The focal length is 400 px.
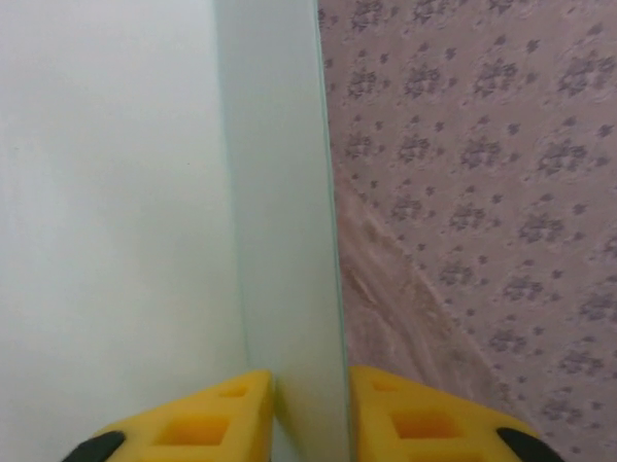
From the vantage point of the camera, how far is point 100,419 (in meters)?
0.106

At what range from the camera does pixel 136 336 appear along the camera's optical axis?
0.369 ft

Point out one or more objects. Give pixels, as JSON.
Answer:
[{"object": "sheet", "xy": [100, 193]}]

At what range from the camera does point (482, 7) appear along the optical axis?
0.442m

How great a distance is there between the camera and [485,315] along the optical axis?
56.1cm

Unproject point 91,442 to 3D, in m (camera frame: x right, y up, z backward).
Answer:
(-0.034, -0.033, -0.061)

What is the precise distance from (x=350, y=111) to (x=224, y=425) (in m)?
0.559

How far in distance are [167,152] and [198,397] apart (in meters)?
0.077

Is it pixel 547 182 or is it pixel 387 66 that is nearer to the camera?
pixel 547 182

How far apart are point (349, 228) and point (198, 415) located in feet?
1.576

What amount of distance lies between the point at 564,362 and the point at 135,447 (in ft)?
1.957

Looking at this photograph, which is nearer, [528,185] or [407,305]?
[528,185]

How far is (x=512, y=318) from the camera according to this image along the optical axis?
0.540 meters

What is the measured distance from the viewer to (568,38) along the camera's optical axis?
1.337ft

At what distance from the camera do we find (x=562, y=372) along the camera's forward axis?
52.3 centimetres

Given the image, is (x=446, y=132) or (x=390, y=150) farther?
(x=390, y=150)

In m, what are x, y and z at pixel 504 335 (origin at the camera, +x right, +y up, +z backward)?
(0.272, -0.146, -0.555)

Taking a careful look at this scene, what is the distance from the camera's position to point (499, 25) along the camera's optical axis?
439 millimetres
